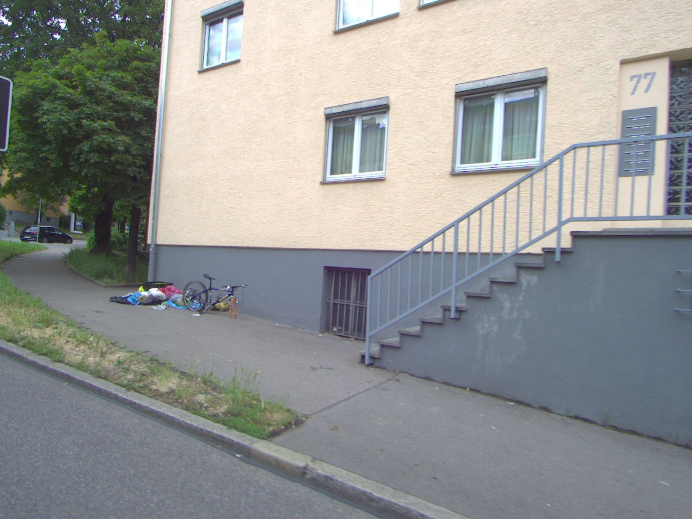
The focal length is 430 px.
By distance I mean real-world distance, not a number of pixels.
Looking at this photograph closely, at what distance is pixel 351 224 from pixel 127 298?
17.4 ft

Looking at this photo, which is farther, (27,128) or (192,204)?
(27,128)

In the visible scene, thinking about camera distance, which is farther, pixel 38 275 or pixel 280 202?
pixel 38 275

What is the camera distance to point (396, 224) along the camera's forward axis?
7.25 m

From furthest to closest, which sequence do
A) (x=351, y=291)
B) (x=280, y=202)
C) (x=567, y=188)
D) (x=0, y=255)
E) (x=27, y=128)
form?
(x=0, y=255), (x=27, y=128), (x=280, y=202), (x=351, y=291), (x=567, y=188)

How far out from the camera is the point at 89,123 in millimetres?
10151

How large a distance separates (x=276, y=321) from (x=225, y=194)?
9.89ft

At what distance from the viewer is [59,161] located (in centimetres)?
1057

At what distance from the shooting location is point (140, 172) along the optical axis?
11059mm

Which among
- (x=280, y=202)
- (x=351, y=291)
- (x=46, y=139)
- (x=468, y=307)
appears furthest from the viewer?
(x=46, y=139)

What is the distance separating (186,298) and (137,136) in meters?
4.94

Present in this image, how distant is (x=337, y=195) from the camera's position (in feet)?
25.9

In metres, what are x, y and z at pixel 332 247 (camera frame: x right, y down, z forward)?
(-0.24, -0.21, 7.86)

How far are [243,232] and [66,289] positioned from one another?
491cm

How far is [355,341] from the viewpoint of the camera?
7.56 m

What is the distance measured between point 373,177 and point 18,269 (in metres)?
12.4

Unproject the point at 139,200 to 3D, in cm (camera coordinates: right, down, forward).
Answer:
(-555, -152, 1147)

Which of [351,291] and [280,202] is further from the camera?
[280,202]

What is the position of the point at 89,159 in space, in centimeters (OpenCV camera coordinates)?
(-621, -231, 1032)

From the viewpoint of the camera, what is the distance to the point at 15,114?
420 inches

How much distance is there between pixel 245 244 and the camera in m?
8.97

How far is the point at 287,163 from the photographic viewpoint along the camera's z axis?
28.1 ft

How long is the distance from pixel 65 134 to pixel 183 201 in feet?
10.4
